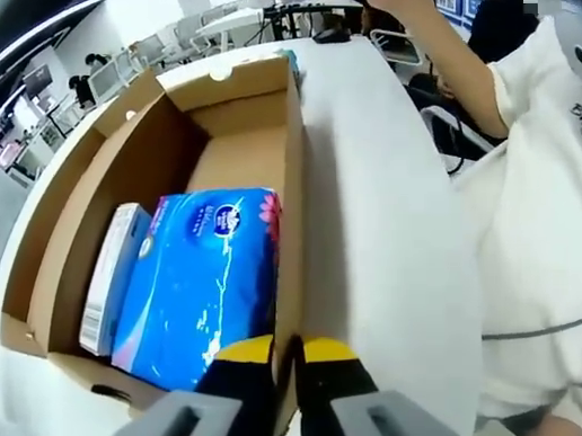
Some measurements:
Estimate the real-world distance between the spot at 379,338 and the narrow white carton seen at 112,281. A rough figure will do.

approximately 19 cm

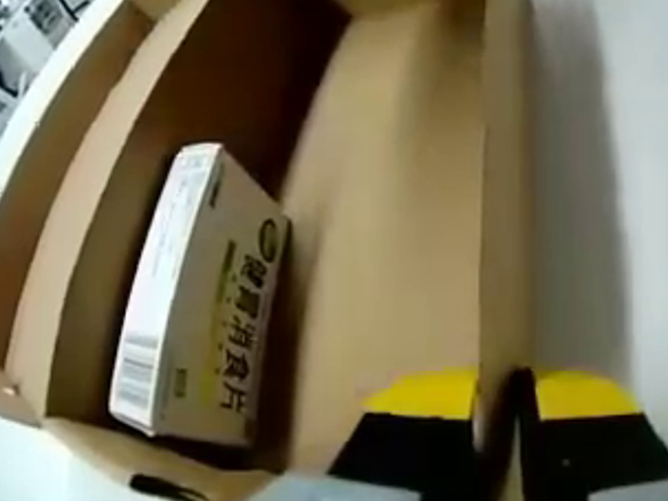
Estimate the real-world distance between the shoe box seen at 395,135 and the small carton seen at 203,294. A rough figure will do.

approximately 12 cm

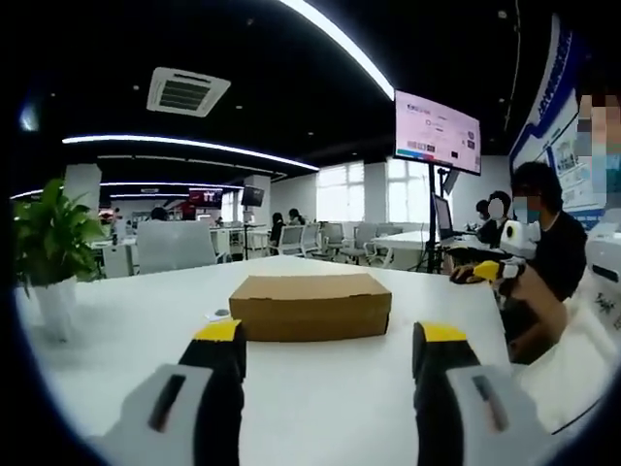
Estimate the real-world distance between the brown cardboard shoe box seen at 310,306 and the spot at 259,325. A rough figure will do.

approximately 10 cm

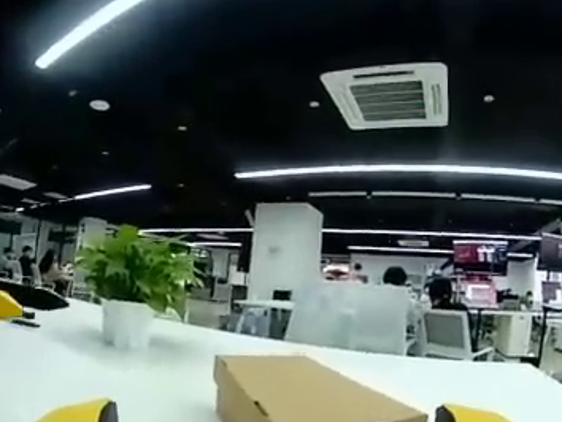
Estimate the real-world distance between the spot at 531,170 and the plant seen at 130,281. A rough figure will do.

approximately 453 cm

